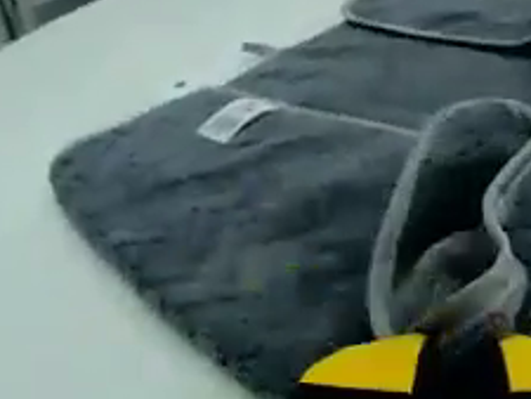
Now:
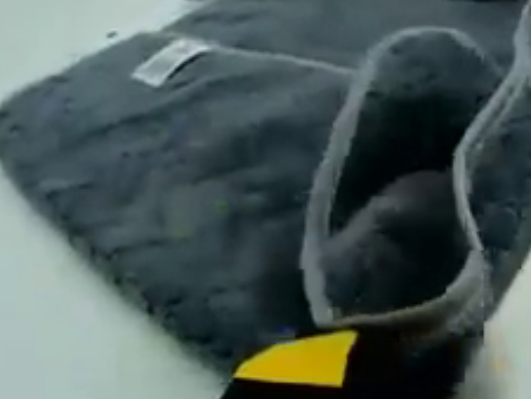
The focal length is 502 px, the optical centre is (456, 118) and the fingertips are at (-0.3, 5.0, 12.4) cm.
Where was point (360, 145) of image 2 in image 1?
[419, 206]
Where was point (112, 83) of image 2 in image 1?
[178, 138]
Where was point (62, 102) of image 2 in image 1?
[126, 155]
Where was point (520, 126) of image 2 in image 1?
out of view
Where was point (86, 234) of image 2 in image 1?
[157, 288]
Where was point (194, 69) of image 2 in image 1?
[261, 128]
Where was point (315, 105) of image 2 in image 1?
[381, 168]
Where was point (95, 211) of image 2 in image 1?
[167, 265]
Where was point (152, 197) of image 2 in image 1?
[224, 255]
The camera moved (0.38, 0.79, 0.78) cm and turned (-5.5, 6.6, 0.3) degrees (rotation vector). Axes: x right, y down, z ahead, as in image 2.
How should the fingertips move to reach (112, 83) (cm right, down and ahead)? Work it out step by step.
Same point in image 1: (178, 138)
Lens distortion: too large to triangulate
Depth by eye ≈ 24.9 cm
Right of the camera ≈ -20.6 cm
Down from the camera ≈ -2.1 cm
Offset = (right, down, depth) − fingertips = (-20.6, -2.1, 24.9) − (-0.3, 5.0, 12.4) = (-20.3, -7.1, 12.5) cm
Between the fingers? no
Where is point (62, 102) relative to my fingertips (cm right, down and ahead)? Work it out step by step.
Same point in image 1: (126, 155)
Lens distortion: too large to triangulate
Depth by eye ≈ 23.0 cm
Right of the camera ≈ -23.4 cm
Down from the camera ≈ -0.9 cm
Offset = (right, down, depth) − fingertips = (-23.4, -0.9, 23.0) − (-0.3, 5.0, 12.4) = (-23.1, -5.9, 10.6) cm
Between the fingers? no
